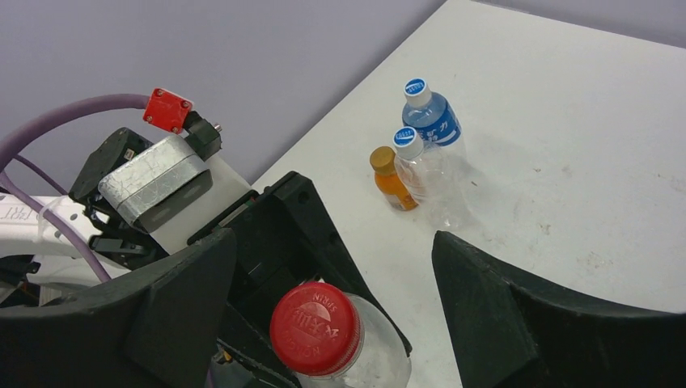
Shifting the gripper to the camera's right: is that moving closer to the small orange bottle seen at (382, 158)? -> yes
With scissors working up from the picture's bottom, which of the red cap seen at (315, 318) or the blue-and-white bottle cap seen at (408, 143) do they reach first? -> the red cap
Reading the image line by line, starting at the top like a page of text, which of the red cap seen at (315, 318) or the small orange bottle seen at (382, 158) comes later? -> the red cap
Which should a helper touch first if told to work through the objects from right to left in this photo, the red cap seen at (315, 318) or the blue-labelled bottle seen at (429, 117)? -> the blue-labelled bottle
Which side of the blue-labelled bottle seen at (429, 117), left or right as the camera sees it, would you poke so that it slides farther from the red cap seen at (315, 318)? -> left
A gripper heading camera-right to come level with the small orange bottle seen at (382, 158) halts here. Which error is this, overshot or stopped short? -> stopped short
